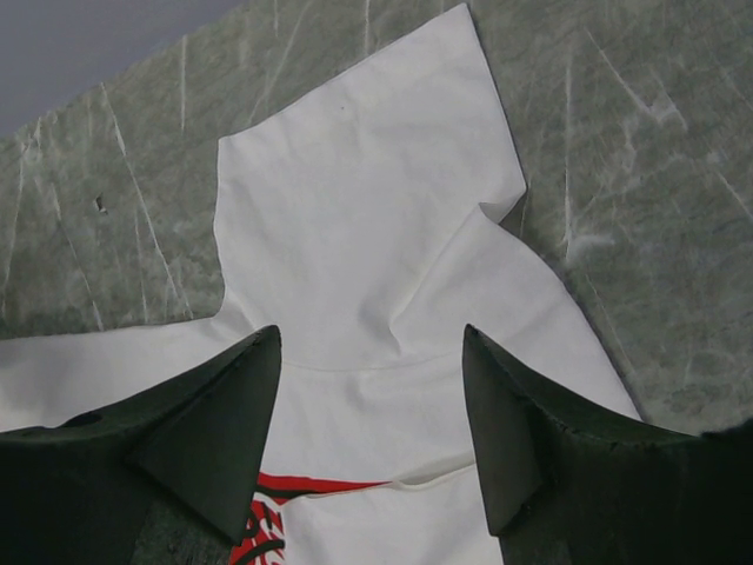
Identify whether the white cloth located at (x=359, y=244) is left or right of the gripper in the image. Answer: Left.
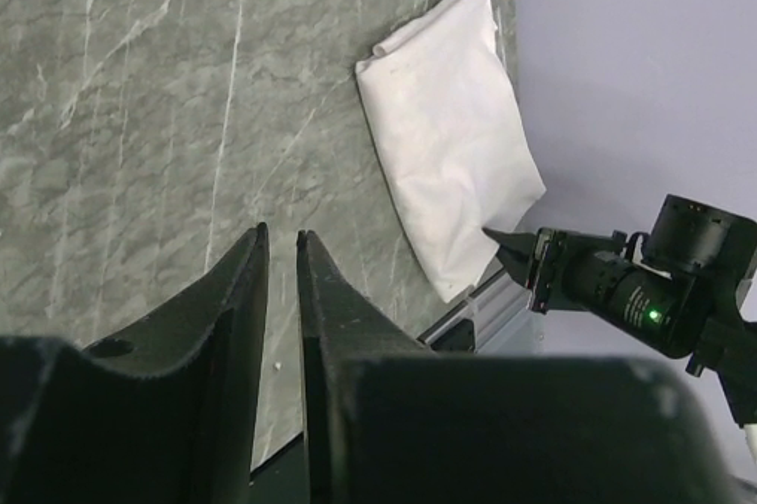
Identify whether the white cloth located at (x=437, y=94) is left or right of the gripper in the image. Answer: Right.
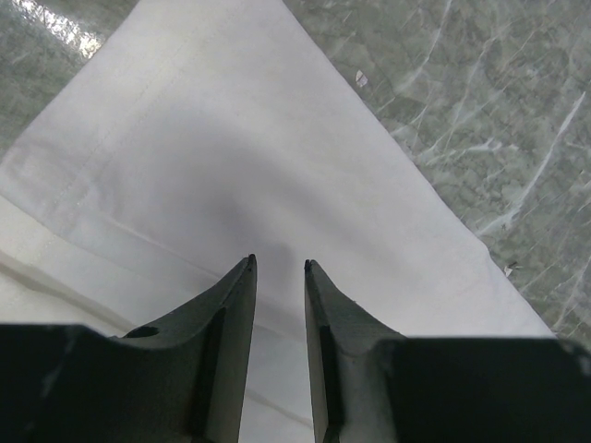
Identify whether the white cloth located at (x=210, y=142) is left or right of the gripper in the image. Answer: Left.
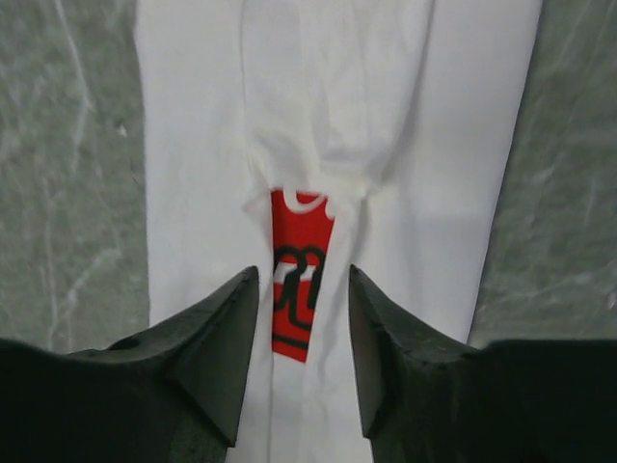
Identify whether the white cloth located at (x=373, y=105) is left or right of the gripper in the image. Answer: Right.
